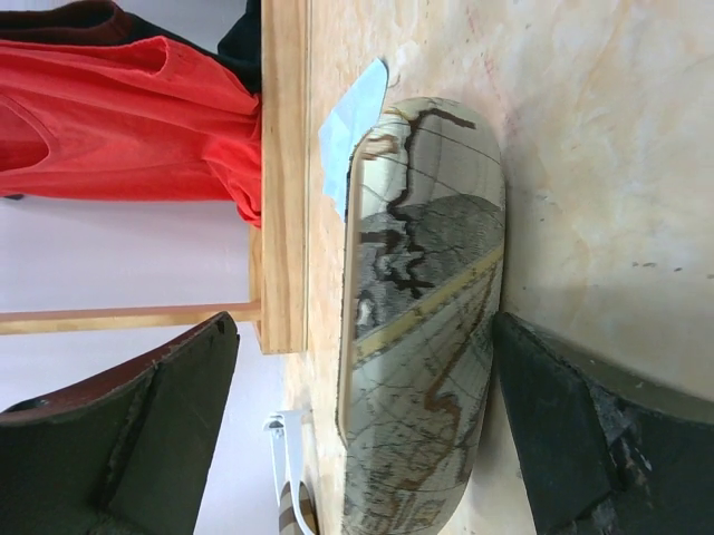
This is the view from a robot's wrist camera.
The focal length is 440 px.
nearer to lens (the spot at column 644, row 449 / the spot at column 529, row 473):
The spot at column 644, row 449.
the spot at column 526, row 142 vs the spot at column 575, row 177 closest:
The spot at column 575, row 177.
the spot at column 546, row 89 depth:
0.141 metres.
